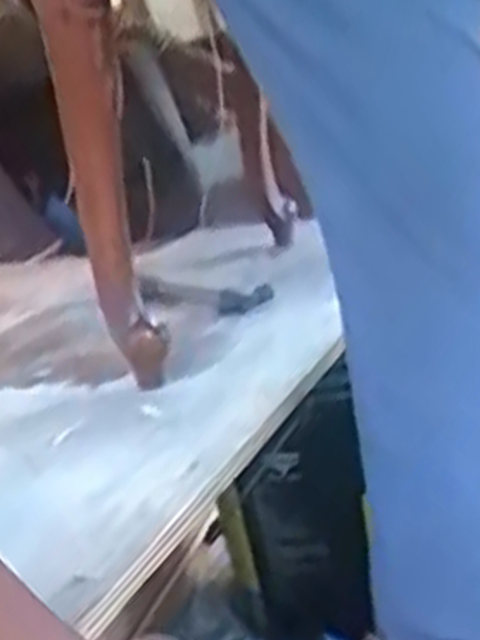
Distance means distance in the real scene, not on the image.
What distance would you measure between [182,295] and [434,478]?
406 millimetres

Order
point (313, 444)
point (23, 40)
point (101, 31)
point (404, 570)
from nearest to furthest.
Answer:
point (101, 31), point (404, 570), point (313, 444), point (23, 40)

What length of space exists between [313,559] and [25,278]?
0.726 metres

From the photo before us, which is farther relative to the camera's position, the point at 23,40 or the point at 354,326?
the point at 23,40

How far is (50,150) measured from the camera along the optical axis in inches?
67.84

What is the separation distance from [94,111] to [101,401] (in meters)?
0.246

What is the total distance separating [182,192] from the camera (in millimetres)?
1666

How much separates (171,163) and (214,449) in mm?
982

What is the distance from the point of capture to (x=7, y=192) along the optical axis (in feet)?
5.500

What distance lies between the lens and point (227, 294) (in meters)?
1.089

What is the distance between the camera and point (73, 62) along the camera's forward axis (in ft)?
2.575

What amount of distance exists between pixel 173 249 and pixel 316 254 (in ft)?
0.904

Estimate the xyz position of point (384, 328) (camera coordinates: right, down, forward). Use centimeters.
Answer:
(10.0, 0.6, 79.9)

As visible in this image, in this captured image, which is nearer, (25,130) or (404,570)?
(404,570)

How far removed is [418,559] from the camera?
33.63 inches

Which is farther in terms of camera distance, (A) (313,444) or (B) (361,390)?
(A) (313,444)

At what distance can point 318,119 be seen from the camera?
76.5 centimetres

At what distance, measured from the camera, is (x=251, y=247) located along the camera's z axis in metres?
1.363

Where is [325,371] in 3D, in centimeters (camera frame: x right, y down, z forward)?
(6.5, 3.9, 87.4)

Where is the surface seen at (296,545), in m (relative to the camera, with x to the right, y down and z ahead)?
(0.051, 0.208, 1.043)

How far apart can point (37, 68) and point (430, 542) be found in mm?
1089

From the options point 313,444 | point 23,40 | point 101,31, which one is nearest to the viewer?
point 101,31

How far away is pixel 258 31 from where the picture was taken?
29.79 inches
